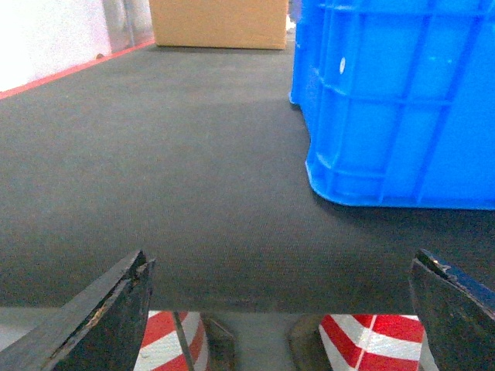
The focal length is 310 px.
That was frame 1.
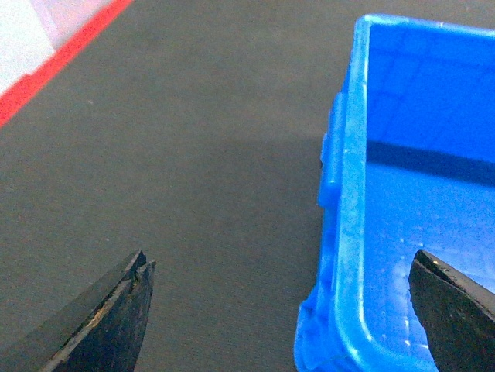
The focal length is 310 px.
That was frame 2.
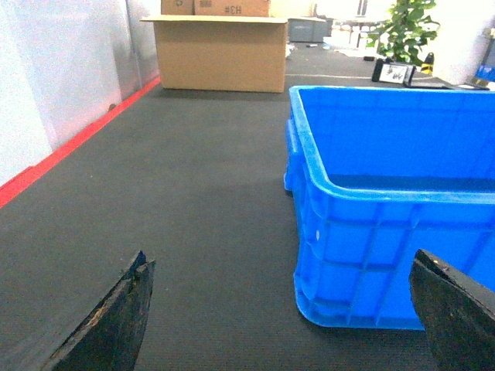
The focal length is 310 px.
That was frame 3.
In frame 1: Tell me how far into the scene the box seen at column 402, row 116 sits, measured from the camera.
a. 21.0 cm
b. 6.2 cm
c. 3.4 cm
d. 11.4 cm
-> a
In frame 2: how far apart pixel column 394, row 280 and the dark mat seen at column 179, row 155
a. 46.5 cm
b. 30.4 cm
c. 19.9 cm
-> b
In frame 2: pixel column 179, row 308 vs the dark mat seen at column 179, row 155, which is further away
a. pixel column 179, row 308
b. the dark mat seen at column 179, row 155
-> b
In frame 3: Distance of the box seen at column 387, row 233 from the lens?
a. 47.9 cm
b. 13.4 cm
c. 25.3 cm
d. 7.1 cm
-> c
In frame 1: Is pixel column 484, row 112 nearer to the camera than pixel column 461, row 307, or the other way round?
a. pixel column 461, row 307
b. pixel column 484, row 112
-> a
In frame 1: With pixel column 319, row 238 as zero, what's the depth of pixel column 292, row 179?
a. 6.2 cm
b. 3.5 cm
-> a
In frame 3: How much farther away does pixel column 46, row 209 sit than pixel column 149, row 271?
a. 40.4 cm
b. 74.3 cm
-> a
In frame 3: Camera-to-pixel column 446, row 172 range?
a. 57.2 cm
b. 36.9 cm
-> a
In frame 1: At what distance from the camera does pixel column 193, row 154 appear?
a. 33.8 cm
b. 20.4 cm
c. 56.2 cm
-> a
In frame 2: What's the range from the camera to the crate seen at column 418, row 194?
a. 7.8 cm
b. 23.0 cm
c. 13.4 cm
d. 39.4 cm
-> d
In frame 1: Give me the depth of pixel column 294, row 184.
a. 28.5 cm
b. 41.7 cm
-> a
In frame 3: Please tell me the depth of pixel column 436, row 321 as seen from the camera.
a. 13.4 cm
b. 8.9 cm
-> b
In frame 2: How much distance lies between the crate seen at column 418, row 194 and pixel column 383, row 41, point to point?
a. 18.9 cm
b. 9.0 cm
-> a
